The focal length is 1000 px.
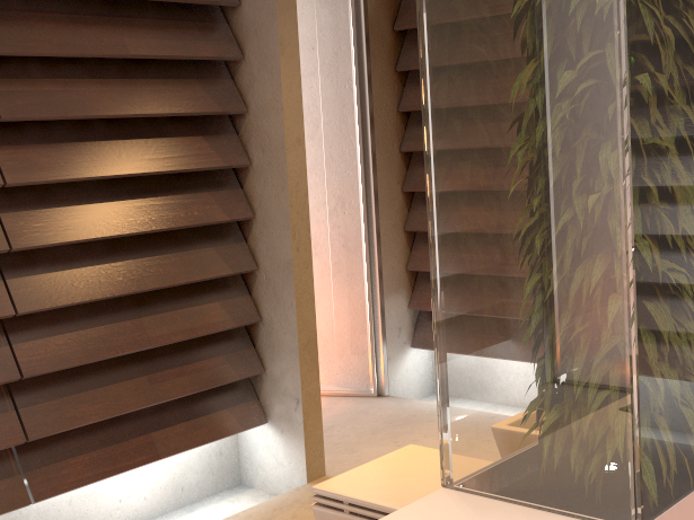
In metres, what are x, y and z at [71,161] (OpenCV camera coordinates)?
(-0.85, -0.30, 3.03)

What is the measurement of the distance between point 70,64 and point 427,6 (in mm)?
1781

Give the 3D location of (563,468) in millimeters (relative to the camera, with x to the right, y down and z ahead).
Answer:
(334, 322, 1577)

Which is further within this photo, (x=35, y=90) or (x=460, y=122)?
(x=35, y=90)

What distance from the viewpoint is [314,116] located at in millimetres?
4645

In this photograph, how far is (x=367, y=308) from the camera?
4.70 metres

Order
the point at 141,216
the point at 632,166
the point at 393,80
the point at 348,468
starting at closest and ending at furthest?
the point at 632,166 → the point at 141,216 → the point at 348,468 → the point at 393,80

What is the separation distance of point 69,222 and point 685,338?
2.00 metres

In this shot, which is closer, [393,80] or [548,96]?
[548,96]

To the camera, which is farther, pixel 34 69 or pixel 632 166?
pixel 34 69

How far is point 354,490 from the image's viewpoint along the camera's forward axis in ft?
7.02

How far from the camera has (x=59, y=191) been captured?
307cm

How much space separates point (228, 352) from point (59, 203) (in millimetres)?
871

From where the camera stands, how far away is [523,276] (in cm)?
158

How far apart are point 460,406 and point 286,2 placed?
6.94ft

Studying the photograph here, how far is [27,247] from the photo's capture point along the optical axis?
290 cm

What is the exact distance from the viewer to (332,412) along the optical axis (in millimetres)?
4514

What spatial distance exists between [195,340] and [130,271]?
1.37ft

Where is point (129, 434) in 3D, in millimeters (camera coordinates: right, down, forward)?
(-714, 573, 3270)

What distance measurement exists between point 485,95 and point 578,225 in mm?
253

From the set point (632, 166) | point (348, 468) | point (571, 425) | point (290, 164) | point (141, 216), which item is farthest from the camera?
point (348, 468)

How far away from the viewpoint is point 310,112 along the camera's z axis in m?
4.65

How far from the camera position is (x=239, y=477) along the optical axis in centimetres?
383
